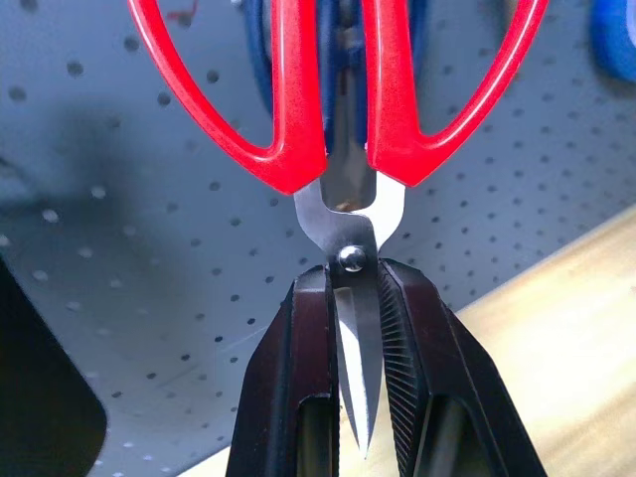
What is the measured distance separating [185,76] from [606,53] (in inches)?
12.00

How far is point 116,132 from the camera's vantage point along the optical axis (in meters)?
0.191

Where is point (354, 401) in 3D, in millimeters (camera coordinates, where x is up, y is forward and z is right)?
(-46, 111, 11)

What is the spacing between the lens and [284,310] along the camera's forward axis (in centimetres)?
7.8

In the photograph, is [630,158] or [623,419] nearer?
[623,419]

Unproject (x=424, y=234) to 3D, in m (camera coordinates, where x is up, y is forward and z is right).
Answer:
(0.005, 0.299, 0.083)

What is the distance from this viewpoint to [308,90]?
7.6 cm

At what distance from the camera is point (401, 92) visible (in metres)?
0.076

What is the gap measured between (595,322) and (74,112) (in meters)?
0.373

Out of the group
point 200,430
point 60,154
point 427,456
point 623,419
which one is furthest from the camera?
point 200,430

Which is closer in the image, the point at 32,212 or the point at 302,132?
the point at 302,132

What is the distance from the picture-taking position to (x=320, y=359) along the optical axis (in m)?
0.065

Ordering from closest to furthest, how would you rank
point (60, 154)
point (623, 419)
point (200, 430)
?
1. point (60, 154)
2. point (623, 419)
3. point (200, 430)

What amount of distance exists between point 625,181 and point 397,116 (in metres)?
0.392

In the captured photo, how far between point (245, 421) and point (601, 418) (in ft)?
0.954

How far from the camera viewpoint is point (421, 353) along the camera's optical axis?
0.216 feet

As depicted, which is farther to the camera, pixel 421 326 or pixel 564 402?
pixel 564 402

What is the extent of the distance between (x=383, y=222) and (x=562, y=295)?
29.9 cm

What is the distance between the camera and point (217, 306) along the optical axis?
26.3 cm

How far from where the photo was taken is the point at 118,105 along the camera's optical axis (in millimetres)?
186

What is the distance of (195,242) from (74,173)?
7.2 centimetres

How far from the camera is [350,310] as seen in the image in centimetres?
10.4

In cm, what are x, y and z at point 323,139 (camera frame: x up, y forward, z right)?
(2.1, 8.3, 0.1)
